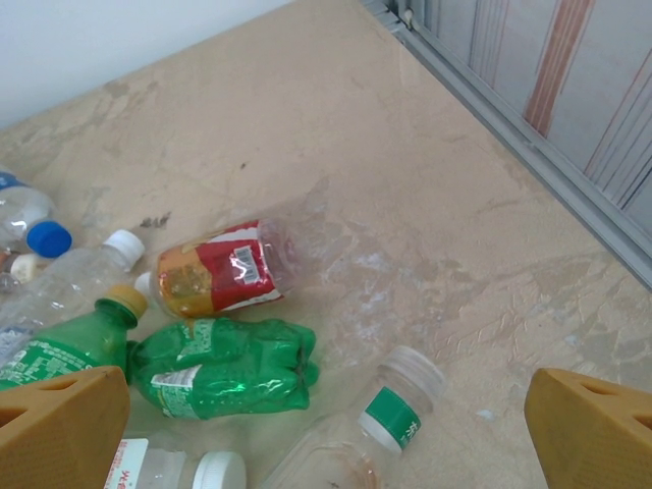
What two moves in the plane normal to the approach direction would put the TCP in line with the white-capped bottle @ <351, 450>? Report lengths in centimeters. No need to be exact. right: 1 and down: 12
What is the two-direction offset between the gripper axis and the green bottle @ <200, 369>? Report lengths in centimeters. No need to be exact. left: 8 and down: 11
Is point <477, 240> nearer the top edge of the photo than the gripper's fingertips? yes
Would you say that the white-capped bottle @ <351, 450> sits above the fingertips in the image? no
